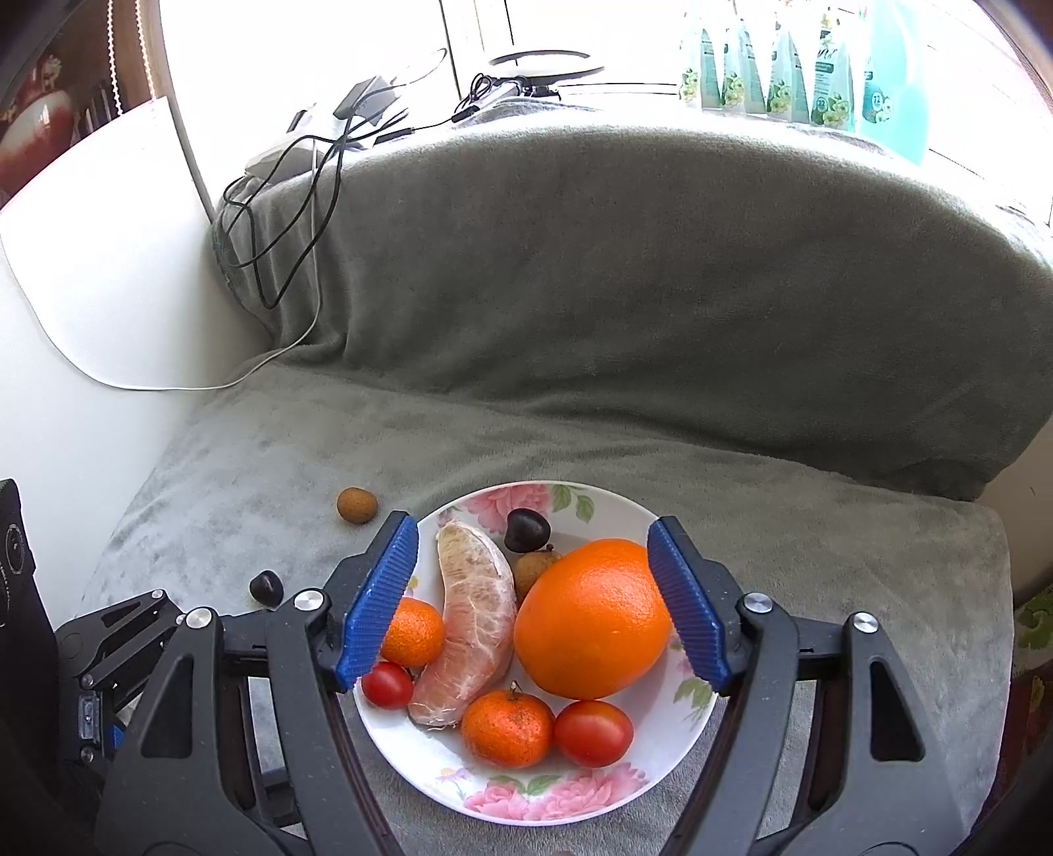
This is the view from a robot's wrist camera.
closest between the flowered white plate and the peeled pomelo segment ... The flowered white plate.
the dark cherry at pixel <528, 533> width across ... 2.2cm.
distance from camera to the dark cherry at pixel <528, 533> ... 20.2cm.
